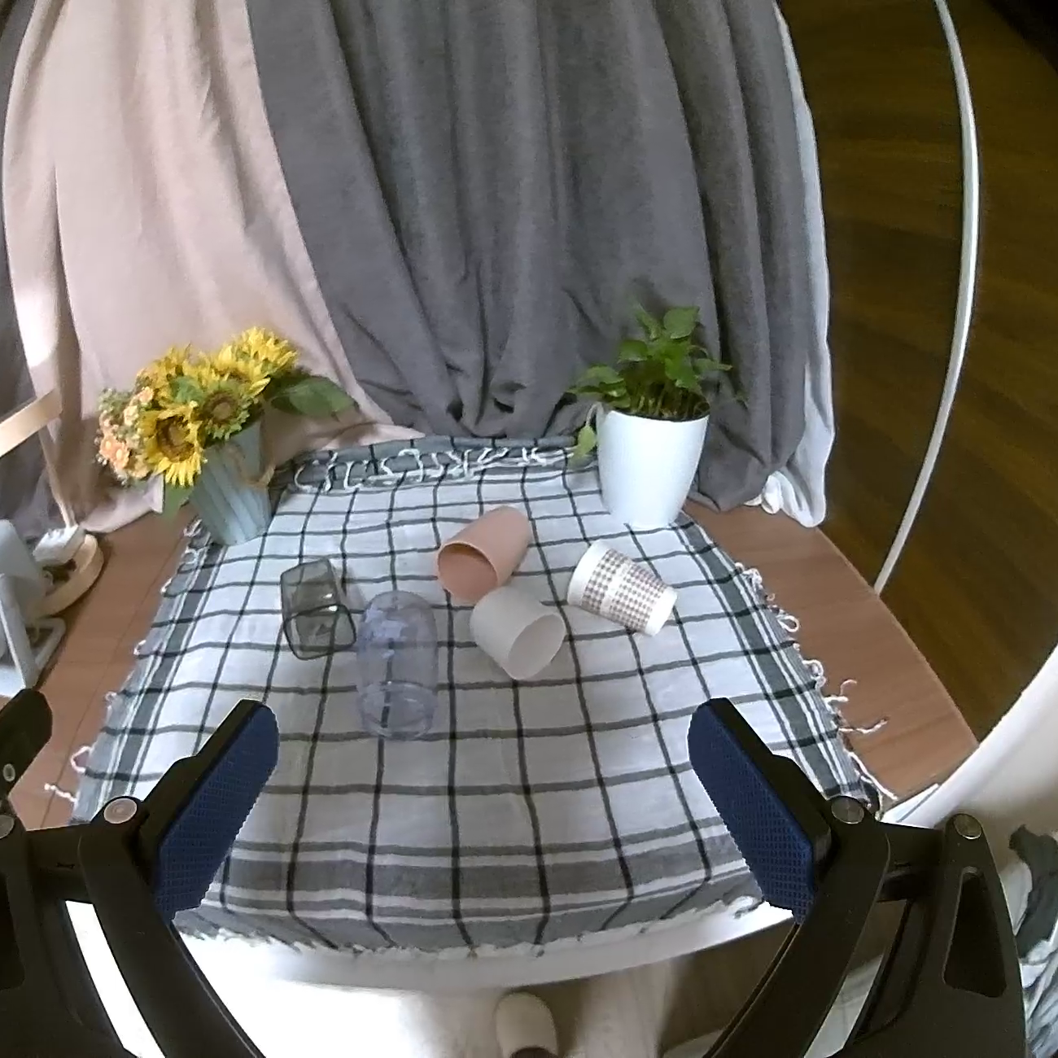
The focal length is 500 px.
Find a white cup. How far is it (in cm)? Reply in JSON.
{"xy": [521, 631], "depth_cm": 40.2}
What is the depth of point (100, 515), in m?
0.696
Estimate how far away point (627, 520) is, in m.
0.620
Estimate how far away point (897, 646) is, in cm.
41.8
